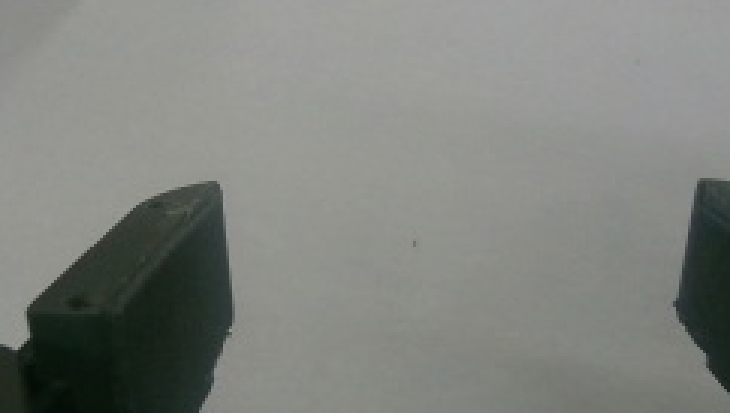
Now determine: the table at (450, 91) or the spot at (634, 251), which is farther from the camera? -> the table at (450, 91)
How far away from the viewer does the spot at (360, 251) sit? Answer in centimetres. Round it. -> ~15 centimetres
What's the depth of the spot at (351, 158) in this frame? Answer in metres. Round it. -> ~0.17 metres
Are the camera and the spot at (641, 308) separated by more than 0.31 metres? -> no
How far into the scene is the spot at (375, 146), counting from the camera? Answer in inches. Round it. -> ~7 inches
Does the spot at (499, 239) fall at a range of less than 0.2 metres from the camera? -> yes
